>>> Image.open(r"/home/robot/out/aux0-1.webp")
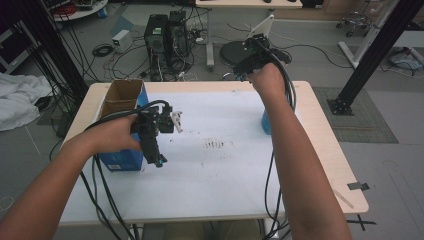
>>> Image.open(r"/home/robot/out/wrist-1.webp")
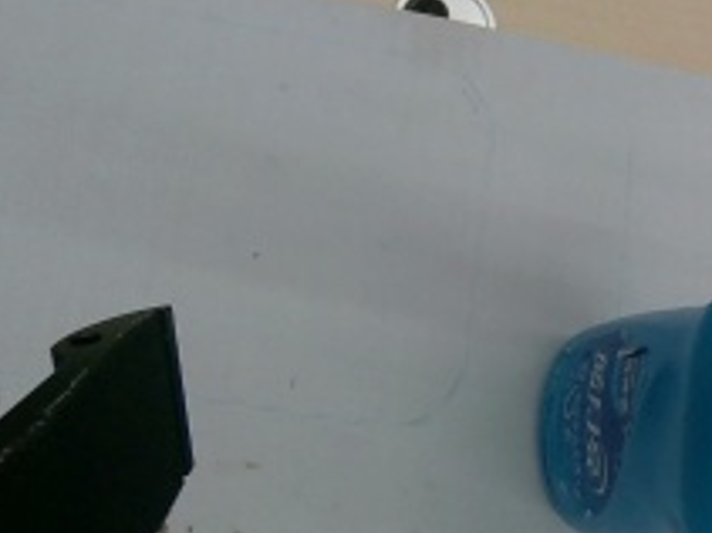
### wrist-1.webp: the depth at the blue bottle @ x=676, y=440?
About 7.2 inches.

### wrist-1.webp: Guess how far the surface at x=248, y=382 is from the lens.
About 13.1 inches.

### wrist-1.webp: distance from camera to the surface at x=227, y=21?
About 14.5 inches.

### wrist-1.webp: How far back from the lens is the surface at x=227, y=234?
About 13.6 inches.

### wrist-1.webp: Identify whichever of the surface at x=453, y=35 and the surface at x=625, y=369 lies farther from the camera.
The surface at x=453, y=35.

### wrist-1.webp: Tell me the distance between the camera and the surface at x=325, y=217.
About 13.7 inches.

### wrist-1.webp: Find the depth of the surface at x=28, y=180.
About 13.8 inches.

